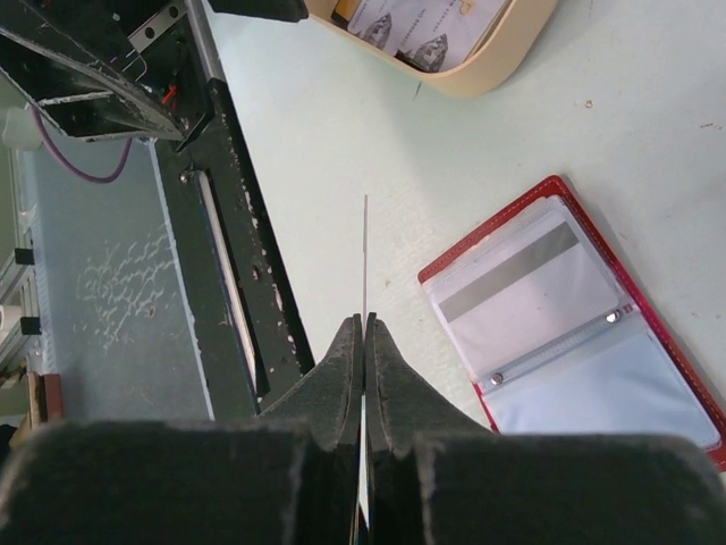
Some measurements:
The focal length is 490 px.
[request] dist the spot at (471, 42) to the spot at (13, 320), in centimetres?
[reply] Just about 84.9 centimetres.
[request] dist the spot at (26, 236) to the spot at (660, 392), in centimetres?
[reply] Just about 93.4 centimetres.
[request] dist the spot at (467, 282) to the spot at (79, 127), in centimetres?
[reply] Just about 22.0 centimetres.
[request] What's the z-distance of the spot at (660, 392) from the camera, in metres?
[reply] Roughly 0.217 metres from the viewpoint.
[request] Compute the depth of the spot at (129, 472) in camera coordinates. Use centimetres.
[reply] 3.1 centimetres or so.
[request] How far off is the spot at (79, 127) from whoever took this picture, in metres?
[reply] It's about 0.249 metres away.
